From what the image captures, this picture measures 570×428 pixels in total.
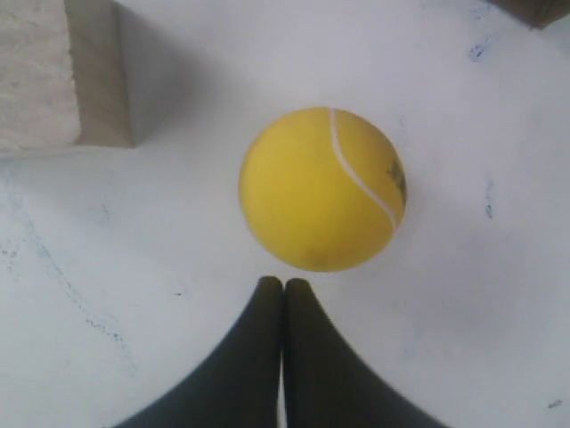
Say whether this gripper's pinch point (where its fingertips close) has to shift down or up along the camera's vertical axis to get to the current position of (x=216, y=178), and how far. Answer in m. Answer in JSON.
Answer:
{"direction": "up", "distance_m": 0.039}

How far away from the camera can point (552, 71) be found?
194 mm

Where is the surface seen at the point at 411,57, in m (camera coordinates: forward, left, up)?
(0.187, -0.054, 0.058)

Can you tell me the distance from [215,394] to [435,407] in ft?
0.56

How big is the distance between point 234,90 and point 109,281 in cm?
9.3

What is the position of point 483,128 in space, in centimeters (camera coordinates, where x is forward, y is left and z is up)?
(19.3, -8.7, 2.9)

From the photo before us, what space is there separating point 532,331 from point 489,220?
0.183 feet

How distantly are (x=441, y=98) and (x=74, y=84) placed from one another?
5.64 inches

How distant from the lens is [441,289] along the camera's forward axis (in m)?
0.20

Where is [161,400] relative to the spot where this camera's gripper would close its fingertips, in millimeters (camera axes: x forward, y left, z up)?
(-56, 17, 2)

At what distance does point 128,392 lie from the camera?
185 mm

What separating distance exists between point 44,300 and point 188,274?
0.06 meters

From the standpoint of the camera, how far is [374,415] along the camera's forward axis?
0.06m

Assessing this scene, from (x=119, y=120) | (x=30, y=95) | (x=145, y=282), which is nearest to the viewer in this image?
(x=30, y=95)

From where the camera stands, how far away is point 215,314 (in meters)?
0.19

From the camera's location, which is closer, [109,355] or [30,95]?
[30,95]

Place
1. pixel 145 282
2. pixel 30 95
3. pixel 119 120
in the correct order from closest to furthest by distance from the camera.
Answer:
1. pixel 30 95
2. pixel 119 120
3. pixel 145 282

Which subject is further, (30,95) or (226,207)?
(226,207)

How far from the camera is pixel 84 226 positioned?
178 mm

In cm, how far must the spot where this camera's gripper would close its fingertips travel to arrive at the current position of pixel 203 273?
7.2

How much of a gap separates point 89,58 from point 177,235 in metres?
0.08

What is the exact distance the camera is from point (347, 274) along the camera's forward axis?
0.626 ft

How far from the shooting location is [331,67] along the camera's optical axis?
0.18 meters

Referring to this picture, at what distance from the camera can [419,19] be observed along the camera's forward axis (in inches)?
7.34

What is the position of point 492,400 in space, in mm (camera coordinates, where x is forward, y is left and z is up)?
(203, -96, -94)

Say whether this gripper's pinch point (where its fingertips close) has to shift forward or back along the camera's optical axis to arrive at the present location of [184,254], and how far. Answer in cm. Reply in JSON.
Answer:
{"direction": "forward", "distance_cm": 6.3}
